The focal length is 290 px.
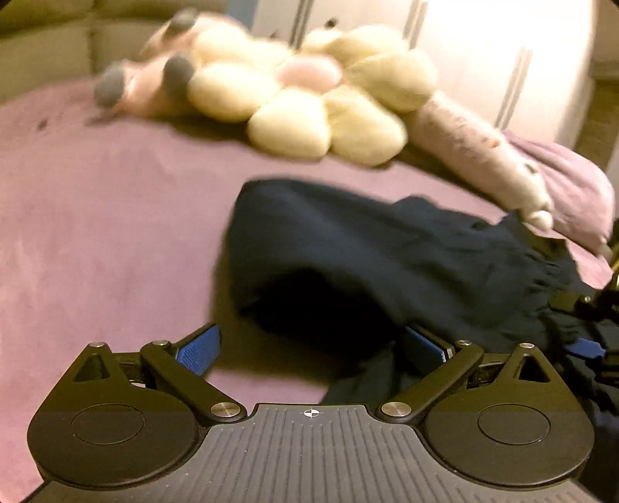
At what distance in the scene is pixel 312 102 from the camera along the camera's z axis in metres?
0.475

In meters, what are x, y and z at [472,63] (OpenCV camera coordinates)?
(1.078, -1.281, 1.392)

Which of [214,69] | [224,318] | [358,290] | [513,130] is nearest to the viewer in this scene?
[358,290]

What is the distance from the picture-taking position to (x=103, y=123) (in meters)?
0.441

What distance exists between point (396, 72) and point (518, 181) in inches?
13.39

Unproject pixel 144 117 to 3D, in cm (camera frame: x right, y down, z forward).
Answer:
(-34.9, -29.1, 48.5)

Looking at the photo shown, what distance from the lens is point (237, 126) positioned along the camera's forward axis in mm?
514

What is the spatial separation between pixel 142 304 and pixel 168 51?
0.685 meters

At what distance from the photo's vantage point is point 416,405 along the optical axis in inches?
2.47

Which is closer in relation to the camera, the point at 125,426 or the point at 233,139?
the point at 125,426

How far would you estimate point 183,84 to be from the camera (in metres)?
0.415

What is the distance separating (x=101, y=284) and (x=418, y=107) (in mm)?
582

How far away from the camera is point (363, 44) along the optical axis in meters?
0.498

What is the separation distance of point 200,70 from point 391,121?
1.170 ft

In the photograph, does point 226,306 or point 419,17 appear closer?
point 226,306

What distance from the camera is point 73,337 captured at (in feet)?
0.431

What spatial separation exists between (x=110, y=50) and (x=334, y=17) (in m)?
1.539

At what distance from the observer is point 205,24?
51.6 cm

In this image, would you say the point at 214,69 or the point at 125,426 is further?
the point at 214,69

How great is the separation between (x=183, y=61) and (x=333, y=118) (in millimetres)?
307

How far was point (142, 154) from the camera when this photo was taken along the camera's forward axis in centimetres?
34.9

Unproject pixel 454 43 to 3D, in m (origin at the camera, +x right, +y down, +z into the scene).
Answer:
(0.955, -1.412, 1.359)

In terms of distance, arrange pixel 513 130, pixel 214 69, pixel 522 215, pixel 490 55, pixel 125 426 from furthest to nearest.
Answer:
pixel 513 130 → pixel 490 55 → pixel 522 215 → pixel 214 69 → pixel 125 426
